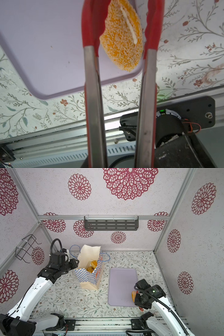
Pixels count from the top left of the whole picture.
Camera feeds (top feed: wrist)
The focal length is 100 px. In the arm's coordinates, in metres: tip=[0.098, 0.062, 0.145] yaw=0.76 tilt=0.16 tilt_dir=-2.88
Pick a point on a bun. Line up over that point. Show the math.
Bun: pixel (121, 36)
Spot straight below the gripper: (129, 88)
Offset right in the picture ≈ -0.009 m
Offset up in the picture ≈ 0.092 m
Picture right, in the arm's axes = (cos(yaw), sin(yaw)) = (cos(0.76), sin(0.76)) = (0.725, 0.689)
Picture up, in the arm's axes = (-sin(yaw), cos(yaw)) = (-0.689, 0.725)
Move = offset right · picture right + offset up · picture up = -0.009 · (0.725, 0.689) + 0.092 · (-0.689, 0.725) = (-0.070, 0.060) m
Goal = tip + move = (0.098, 0.062) + (-0.070, 0.060) = (0.028, 0.122) m
Length of the move = √((-0.070)² + 0.060²) = 0.092 m
Lined up before the move (within 0.02 m)? 0.092 ≥ 0.02, so no
